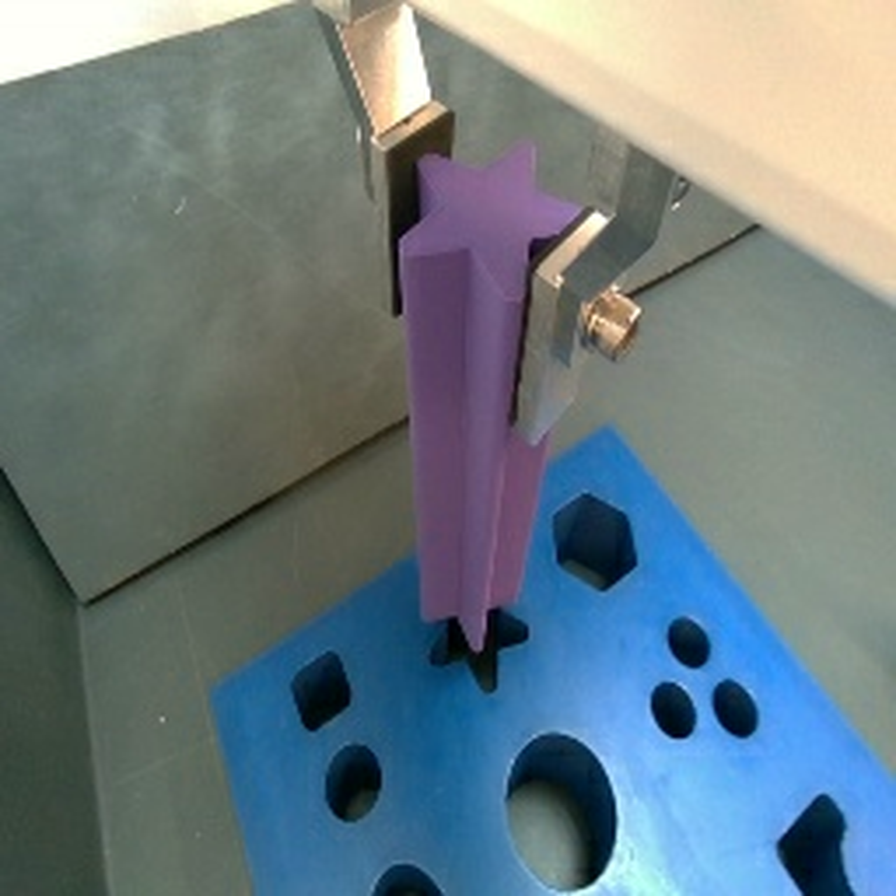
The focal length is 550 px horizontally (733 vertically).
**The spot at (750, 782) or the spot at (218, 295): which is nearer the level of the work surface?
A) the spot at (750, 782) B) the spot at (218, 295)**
A

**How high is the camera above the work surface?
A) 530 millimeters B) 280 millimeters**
B

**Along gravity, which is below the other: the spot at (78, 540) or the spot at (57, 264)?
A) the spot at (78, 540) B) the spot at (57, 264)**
A

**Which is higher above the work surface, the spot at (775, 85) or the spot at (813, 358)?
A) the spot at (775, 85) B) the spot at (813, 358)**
A

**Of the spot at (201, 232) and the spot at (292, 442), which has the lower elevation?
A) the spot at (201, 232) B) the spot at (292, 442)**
B

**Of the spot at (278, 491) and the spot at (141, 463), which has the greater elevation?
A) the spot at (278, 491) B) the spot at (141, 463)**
B

